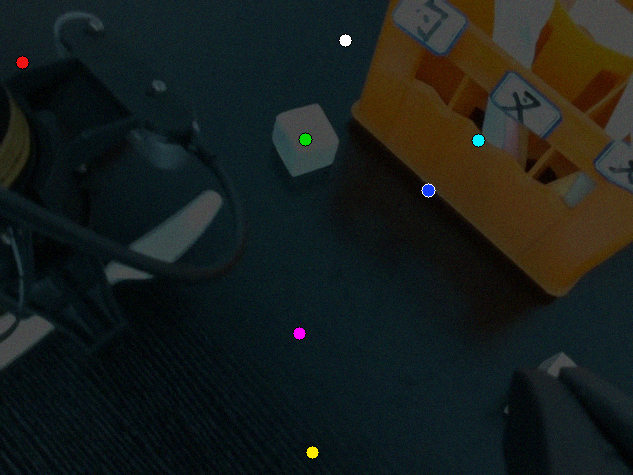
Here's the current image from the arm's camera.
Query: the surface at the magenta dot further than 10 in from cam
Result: yes
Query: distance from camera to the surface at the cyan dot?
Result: 14.6 in
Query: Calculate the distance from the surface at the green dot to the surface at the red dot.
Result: 8.0 in
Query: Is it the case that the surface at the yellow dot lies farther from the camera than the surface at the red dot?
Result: no
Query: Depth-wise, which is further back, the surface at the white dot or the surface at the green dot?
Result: the surface at the white dot
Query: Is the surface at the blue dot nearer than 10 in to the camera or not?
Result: no
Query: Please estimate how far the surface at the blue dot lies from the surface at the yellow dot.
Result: 8.0 in
